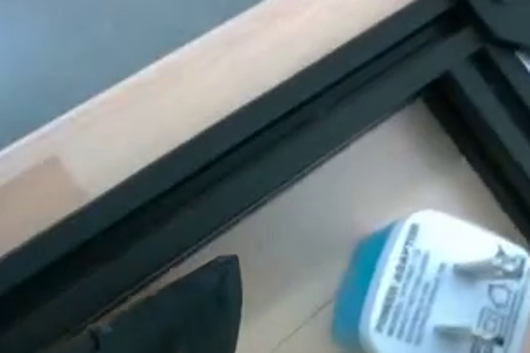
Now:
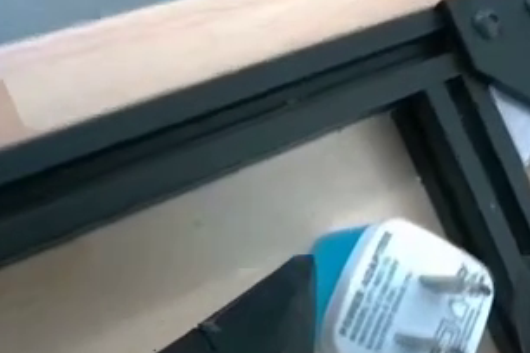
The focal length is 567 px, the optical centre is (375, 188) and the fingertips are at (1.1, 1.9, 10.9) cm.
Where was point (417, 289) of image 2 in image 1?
[453, 278]
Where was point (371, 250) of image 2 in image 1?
[400, 244]
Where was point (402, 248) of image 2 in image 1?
[431, 238]
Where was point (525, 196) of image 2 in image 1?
out of view
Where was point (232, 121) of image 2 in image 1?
[269, 144]
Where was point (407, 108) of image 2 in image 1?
[438, 91]
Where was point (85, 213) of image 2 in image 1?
[145, 266]
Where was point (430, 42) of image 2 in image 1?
[445, 21]
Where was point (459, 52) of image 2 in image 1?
[477, 24]
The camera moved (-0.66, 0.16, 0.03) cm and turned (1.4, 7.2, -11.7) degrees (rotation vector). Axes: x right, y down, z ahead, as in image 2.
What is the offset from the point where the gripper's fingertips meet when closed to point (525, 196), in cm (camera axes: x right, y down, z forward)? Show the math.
Match in image 1: out of view, so can't triangulate
Depth: about 15.3 cm
Right of the camera = (x - centre x) * depth / focal length = (525 - 375) * 15.3 / 567 = 4.0 cm
Down from the camera = (y - centre y) * depth / focal length = (196 - 188) * 15.3 / 567 = 0.2 cm
From the fingertips = (right, down, depth) - fingertips = (4.0, 0.2, 15.3) - (1.1, 1.9, 10.9) = (2.9, -1.7, 4.4) cm
Between the fingers? no
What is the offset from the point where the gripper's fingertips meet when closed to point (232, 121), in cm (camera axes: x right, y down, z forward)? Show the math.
Match in image 1: (269, 144)
Lens distortion: small
Without the rotation = (269, 144) rotated by (-1.4, -7.2, 11.7) degrees = (204, 128)
Disparity in x = 204 - 232 = -28 px
Pixels from centre = 204 - 375 = -171 px
Depth = (focal length * move right - pixels from centre * move ahead) / disparity = (567 * (-0.66) - (-171) * 0.03) / (-28) = (-374.22 - (-5.13)) / (-28) = -369.09 / (-28) = 13.2 cm
Right of the camera = (x - centre x) * depth / focal length = (232 - 375) * 13.2 / 567 = -3.3 cm
Down from the camera = (y - centre y) * depth / focal length = (121 - 188) * 13.2 / 567 = -1.6 cm
From the fingertips = (right, down, depth) - fingertips = (-3.3, -1.6, 13.2) - (1.1, 1.9, 10.9) = (-4.4, -3.5, 2.3) cm
Between the fingers? no
